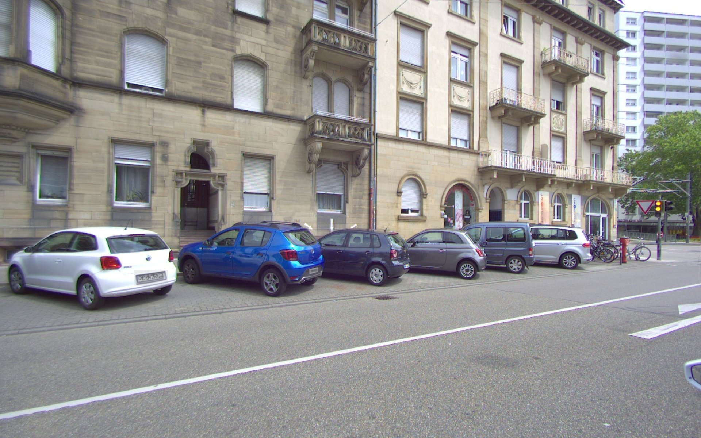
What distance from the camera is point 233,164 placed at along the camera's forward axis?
536 inches

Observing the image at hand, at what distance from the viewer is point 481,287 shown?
31.3ft

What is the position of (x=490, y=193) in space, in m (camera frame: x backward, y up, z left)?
(-22.38, 1.68, -8.55)

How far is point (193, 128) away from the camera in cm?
1289

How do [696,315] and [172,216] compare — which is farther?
[172,216]

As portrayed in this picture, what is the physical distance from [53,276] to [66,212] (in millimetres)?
5235

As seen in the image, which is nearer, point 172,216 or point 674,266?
point 172,216

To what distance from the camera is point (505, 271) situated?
12.6m

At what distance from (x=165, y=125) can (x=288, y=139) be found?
4.48 m

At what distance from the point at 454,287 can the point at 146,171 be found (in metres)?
10.8

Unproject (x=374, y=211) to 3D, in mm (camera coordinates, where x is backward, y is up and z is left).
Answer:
(-16901, 467, -1013)

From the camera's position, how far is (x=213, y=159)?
13265 millimetres

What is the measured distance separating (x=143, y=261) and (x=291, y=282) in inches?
140

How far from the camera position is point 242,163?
1404 cm

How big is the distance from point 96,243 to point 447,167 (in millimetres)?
16296

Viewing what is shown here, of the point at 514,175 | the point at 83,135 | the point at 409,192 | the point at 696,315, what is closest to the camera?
the point at 696,315

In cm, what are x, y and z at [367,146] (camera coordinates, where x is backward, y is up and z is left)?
(-1669, 336, -68)

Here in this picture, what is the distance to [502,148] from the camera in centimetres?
2221

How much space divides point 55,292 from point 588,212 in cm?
3102

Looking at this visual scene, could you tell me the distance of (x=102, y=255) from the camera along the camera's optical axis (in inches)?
260

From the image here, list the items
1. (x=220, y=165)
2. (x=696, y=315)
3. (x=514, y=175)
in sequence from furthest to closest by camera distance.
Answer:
(x=514, y=175)
(x=220, y=165)
(x=696, y=315)

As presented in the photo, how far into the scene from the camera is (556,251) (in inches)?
567

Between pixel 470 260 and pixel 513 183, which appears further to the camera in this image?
pixel 513 183
